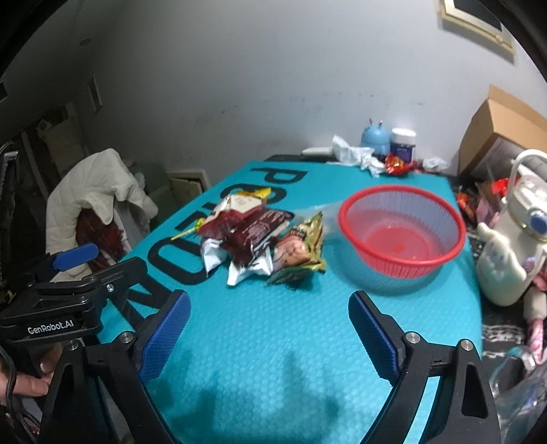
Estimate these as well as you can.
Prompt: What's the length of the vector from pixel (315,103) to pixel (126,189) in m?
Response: 0.697

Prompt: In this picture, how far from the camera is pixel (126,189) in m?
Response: 0.639

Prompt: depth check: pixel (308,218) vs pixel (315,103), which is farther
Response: pixel (315,103)

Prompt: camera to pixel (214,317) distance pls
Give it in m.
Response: 0.238

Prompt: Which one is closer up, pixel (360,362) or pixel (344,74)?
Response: pixel (360,362)

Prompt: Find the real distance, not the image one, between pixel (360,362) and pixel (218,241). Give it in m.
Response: 0.248

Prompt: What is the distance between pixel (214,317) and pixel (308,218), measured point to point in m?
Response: 0.193

